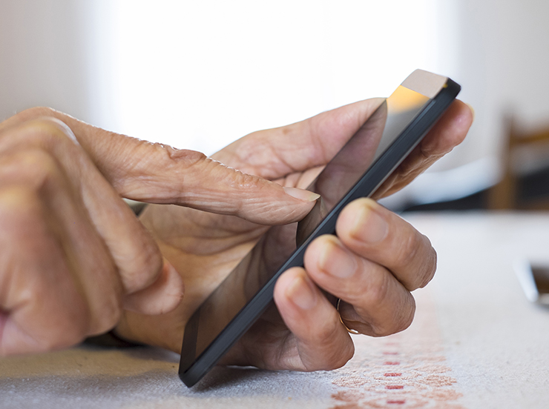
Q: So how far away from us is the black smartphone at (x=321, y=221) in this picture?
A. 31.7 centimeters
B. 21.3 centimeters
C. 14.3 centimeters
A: B. 21.3 centimeters
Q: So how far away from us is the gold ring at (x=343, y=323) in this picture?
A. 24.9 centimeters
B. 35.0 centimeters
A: A. 24.9 centimeters
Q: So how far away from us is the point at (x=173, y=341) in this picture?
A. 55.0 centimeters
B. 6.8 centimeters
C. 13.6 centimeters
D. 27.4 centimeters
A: D. 27.4 centimeters
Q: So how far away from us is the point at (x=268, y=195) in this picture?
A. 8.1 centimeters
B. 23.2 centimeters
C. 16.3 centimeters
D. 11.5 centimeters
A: B. 23.2 centimeters
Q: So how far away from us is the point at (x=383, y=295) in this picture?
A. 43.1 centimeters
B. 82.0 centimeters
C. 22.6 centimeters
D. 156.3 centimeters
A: C. 22.6 centimeters
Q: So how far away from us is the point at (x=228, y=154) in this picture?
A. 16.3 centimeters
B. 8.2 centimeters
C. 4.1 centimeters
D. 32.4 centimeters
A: D. 32.4 centimeters
